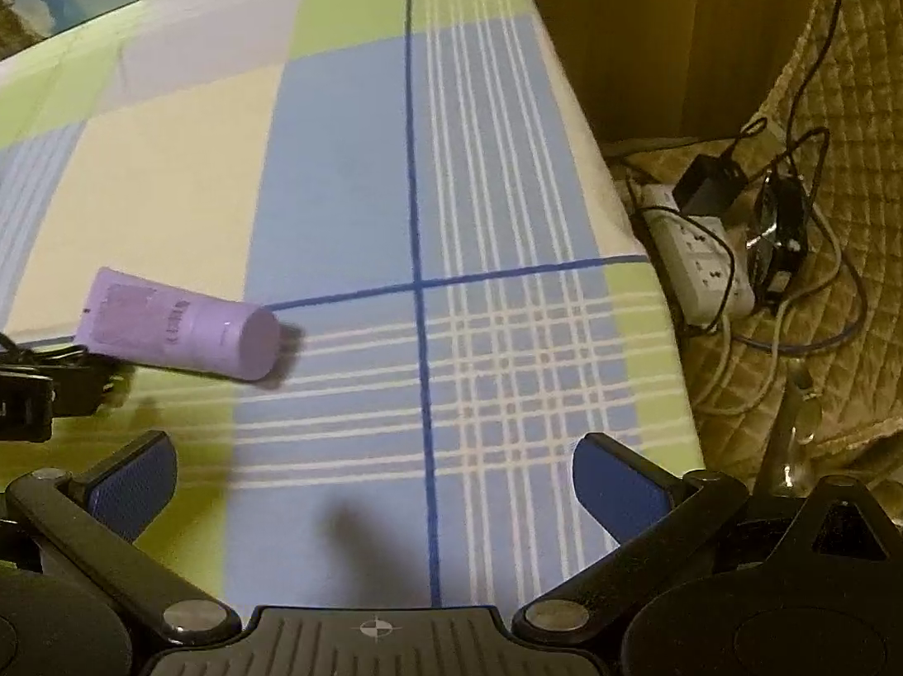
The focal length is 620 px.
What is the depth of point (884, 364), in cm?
45.6
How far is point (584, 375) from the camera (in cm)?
20.9
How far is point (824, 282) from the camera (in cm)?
51.3
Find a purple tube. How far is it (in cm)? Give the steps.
Pixel: (135, 319)
Edge pixels: (171, 367), (190, 291)
Span in pixels = √((190 − 171)² + (367 − 291)²) = 78 px
Actual span ≈ 3.1 cm
Distance from the camera = focal length × actual span ÷ span in pixels = 620 × 3.1 ÷ 78 = 24.6 cm
